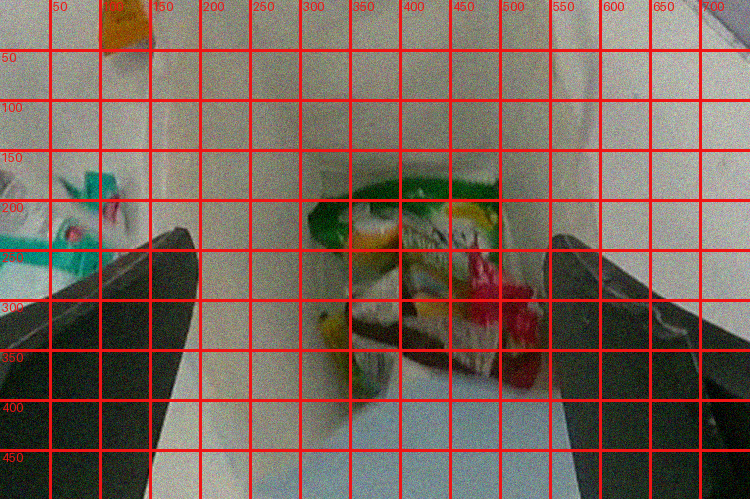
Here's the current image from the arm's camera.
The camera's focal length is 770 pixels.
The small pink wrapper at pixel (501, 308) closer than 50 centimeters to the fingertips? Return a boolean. true
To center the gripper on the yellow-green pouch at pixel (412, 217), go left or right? I'm going with right.
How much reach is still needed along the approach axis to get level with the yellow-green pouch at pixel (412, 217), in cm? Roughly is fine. Still 18 centimeters.
